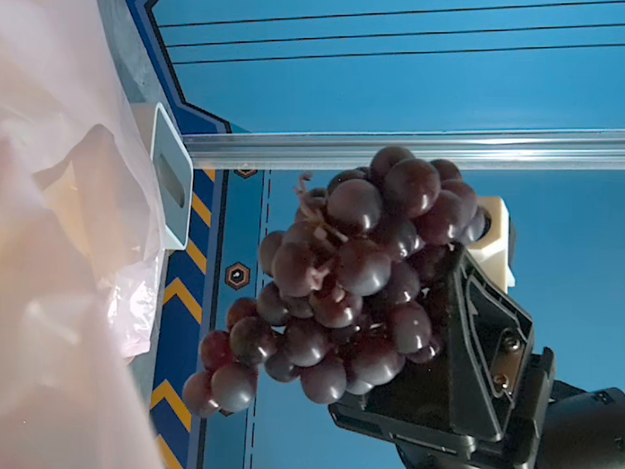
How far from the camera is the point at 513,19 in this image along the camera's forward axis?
767 millimetres

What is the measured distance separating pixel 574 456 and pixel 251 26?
2.074ft

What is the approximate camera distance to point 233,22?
0.764m

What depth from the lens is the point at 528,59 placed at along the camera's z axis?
827 mm

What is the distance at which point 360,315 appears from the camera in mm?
207

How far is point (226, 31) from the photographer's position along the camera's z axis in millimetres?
780

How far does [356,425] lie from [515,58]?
0.665m

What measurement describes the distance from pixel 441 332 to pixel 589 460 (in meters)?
0.144

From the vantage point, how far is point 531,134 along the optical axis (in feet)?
3.217

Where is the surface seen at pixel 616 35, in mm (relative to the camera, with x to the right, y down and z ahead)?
(375, -230, 792)

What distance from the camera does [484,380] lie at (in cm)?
24.6

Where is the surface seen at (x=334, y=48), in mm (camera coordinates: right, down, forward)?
(22, -238, 807)

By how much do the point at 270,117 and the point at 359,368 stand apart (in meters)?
0.773

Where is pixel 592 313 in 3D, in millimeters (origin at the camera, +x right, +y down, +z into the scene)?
(414, 117, 904)

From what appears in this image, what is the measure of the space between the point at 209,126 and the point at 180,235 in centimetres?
31.7

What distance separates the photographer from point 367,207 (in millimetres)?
201

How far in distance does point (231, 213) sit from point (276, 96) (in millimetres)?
205

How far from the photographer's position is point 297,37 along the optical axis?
0.789 m
